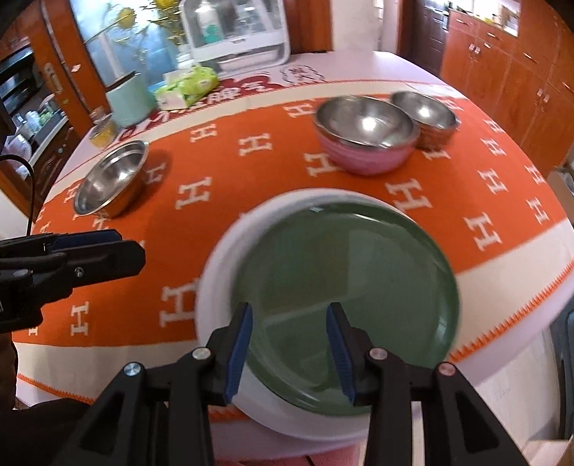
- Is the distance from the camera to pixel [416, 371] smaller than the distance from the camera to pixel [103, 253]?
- Yes.
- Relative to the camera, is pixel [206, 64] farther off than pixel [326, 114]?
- Yes.
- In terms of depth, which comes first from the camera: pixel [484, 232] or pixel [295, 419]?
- Pixel [295, 419].
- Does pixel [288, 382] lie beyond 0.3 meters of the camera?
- No.
